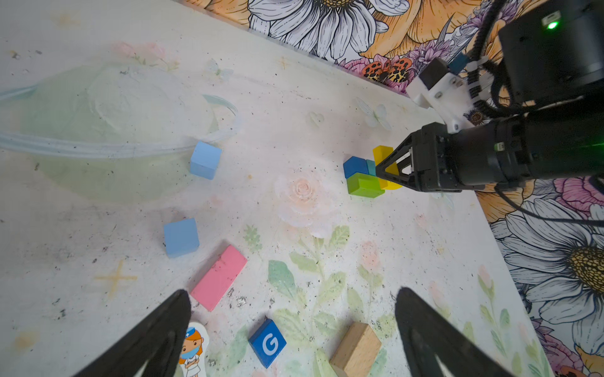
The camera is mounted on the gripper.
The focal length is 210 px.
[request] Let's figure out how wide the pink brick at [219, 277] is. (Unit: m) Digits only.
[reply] 0.029
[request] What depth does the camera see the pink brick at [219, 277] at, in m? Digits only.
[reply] 0.232
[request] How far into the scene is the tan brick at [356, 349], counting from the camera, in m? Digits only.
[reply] 0.254
